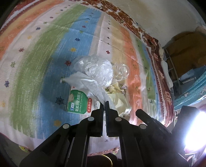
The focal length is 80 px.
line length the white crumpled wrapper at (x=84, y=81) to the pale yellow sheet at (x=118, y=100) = 125 mm
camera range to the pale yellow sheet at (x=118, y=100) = 230 mm
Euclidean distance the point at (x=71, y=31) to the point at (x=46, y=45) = 127 mm
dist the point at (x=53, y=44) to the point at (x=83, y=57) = 133 mm
